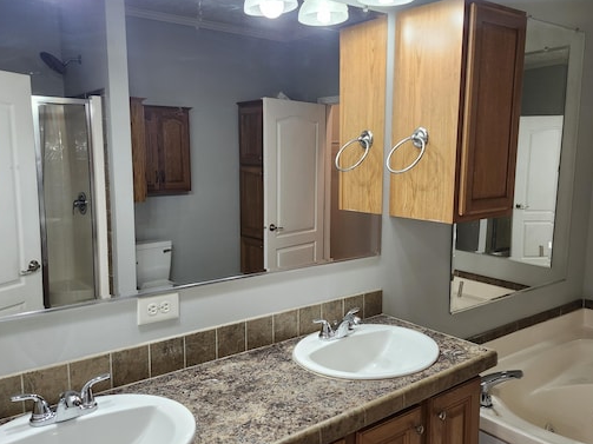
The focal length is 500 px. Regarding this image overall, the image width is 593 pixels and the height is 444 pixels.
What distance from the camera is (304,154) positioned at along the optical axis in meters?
1.90

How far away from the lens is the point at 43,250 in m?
1.34

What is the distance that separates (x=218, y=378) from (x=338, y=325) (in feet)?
1.69

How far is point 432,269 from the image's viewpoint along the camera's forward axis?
7.22 feet

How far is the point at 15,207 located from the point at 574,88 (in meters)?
2.80

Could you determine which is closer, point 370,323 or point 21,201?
point 21,201

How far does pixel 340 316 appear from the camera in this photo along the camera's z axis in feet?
6.31

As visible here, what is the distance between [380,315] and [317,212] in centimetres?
51

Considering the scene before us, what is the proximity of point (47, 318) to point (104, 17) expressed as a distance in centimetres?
83

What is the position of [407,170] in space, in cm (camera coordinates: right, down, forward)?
(41, -19, 185)

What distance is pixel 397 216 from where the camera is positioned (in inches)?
77.4

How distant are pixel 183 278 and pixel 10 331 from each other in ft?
1.59

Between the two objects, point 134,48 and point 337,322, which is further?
point 337,322

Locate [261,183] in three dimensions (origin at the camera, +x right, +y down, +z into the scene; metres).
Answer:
(-0.12, -0.14, 1.77)

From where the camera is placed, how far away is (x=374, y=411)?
4.33ft

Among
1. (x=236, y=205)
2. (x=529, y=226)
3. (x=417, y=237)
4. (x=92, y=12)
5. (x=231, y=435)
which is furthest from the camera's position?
(x=529, y=226)

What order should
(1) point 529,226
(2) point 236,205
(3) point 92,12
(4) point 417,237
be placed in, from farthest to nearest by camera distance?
(1) point 529,226 > (4) point 417,237 > (2) point 236,205 > (3) point 92,12

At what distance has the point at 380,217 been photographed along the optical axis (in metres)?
2.03

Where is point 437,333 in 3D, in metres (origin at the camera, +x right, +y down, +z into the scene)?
(0.52, 0.41, 1.82)

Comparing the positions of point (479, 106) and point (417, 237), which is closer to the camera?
point (479, 106)

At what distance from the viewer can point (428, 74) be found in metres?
1.78

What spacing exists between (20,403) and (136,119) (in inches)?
32.0

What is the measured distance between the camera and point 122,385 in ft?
4.69
